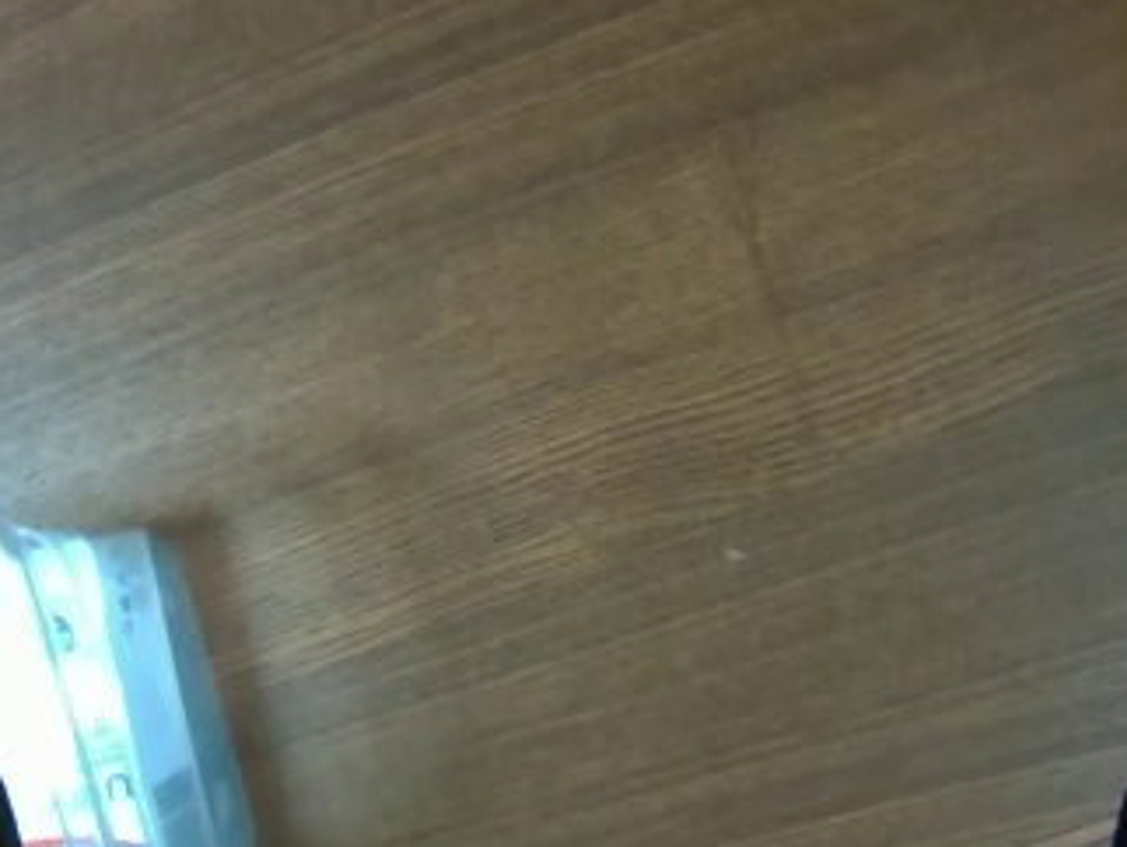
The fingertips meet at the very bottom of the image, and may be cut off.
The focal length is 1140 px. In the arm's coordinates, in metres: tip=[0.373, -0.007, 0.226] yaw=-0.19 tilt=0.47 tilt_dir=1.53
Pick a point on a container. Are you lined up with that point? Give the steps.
Container: pixel (82, 614)
Where the gripper would land: (660, 565)
Error right in the image: about -0.156 m
Error up in the image: about -0.012 m
Image right, in the arm's axes = (cos(yaw), sin(yaw)) = (cos(-0.19), sin(-0.19)) = (0.982, -0.189)
Image up, in the arm's axes = (-sin(yaw), cos(yaw)) = (0.189, 0.982)
Move = error right * image right + error up * image up = -0.156 * (0.982, -0.189) + (-0.012) * (0.189, 0.982) = (-0.155, 0.018) m
New position = tip + move = (0.373, -0.007) + (-0.155, 0.018) = (0.218, 0.011) m
Length of the move = sqrt((-0.155)^2 + 0.018^2) = 0.156 m
Lined up (within 0.02 m)? 0.156 >= 0.02, so no
